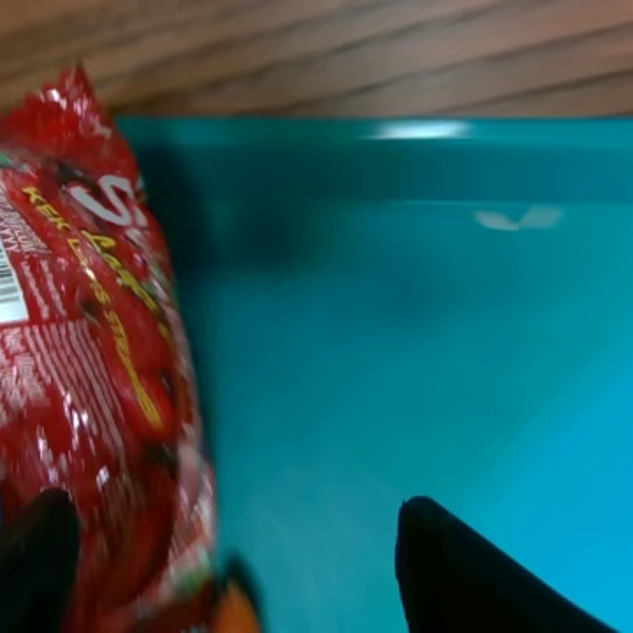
sideways offset the teal tray seen at [493, 292] vs gripper
Give it in millimetres. Roughly is fine.
=> 58 right
To point my fingers straight at the teal tray seen at [493, 292], up or down in my image?
=> up
The red wrapper seen at [16, 229]: how far in front of the fingers, along the direction the hand points? Give it in millimetres. Roughly is fine. Number only.
=> 22
The red wrapper seen at [16, 229] relative to the end effector axis, up/down, as seen from the wrist camera? Give it in millimetres. Roughly is fine.
=> 43 up
How far ahead of your fingertips is the teal tray seen at [493, 292], counting only the way the gripper faces? Give it in millimetres. Roughly is fine. Number only.
=> 47
